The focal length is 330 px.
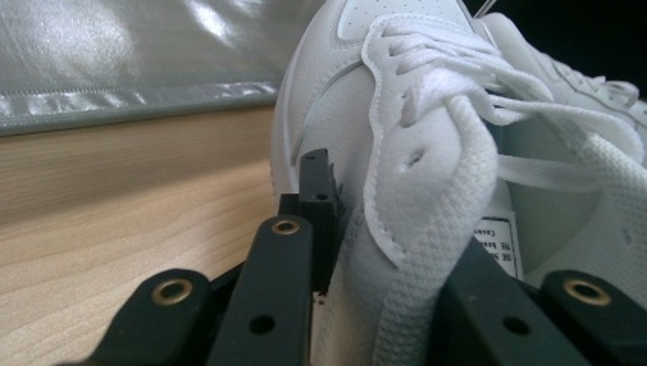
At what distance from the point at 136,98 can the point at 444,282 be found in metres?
0.239

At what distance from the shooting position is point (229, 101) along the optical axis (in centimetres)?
26.8

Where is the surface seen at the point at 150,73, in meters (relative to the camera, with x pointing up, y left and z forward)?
(0.082, 0.131, 0.248)

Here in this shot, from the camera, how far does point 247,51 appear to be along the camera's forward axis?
324 millimetres

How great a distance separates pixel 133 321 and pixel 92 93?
0.708ft

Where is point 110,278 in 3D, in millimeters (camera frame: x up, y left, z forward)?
(-47, 105, 162)

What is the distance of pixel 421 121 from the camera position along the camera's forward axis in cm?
8.0

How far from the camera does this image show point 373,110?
0.309 ft

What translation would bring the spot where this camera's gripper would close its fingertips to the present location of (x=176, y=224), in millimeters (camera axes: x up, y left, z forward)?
(-17, 96, 80)

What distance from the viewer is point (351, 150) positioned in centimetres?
10.2

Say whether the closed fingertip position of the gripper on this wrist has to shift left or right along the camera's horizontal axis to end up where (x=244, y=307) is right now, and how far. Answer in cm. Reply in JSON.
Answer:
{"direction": "left", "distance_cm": 2.3}

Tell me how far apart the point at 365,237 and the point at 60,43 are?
0.268m

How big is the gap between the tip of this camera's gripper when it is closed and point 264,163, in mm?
151

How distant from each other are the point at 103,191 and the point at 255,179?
0.093 metres

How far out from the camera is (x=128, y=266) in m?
0.169

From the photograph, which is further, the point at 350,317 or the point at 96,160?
the point at 96,160

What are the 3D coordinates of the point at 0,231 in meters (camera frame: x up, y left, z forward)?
(-0.022, 0.150, 0.153)

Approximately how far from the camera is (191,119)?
0.244 meters

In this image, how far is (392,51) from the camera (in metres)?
0.110

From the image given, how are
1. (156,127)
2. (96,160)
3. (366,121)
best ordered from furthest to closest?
(156,127) > (96,160) > (366,121)

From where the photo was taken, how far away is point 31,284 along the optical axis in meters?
0.147

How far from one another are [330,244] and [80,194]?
16.3cm

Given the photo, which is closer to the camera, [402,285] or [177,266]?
[402,285]

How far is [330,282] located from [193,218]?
13.9cm

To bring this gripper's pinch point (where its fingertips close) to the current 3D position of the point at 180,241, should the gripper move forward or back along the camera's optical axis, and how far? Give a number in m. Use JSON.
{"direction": "forward", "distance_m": 0.075}

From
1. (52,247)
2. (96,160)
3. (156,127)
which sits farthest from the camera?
(156,127)
